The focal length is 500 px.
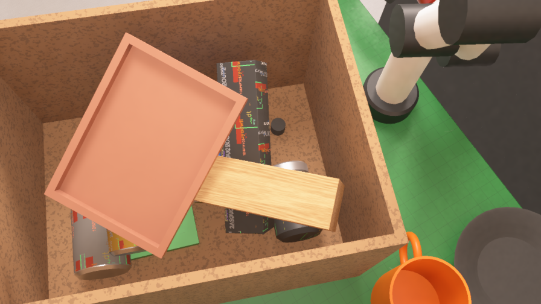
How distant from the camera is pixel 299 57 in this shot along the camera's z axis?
2.228 ft

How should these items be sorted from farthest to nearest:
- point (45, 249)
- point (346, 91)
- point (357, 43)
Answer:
point (357, 43), point (45, 249), point (346, 91)

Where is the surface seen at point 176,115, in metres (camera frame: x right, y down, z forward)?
(-0.094, -0.036, 0.500)

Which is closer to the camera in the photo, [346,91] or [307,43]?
[346,91]

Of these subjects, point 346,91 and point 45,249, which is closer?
point 346,91

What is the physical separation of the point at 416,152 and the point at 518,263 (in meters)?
0.198

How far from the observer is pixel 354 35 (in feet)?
2.589

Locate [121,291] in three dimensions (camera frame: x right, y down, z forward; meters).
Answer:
(-0.125, 0.118, 0.422)

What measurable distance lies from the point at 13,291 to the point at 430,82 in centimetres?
92.6

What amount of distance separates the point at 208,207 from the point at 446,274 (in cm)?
31.1

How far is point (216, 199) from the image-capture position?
0.502 meters

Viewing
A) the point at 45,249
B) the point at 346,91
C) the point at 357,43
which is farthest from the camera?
the point at 357,43

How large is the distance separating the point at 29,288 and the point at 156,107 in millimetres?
265

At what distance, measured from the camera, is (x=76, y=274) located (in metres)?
0.585

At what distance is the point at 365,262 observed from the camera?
0.526 metres

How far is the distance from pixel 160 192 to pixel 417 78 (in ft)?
1.197

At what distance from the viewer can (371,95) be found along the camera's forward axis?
2.334 feet

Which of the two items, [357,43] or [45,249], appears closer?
[45,249]

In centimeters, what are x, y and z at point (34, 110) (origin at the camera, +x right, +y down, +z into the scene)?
(-31.7, -5.6, 67.4)

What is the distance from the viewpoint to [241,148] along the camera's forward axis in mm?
558

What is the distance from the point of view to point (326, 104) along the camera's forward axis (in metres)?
0.624

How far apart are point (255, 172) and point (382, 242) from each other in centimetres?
14.0

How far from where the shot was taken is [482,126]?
1040mm
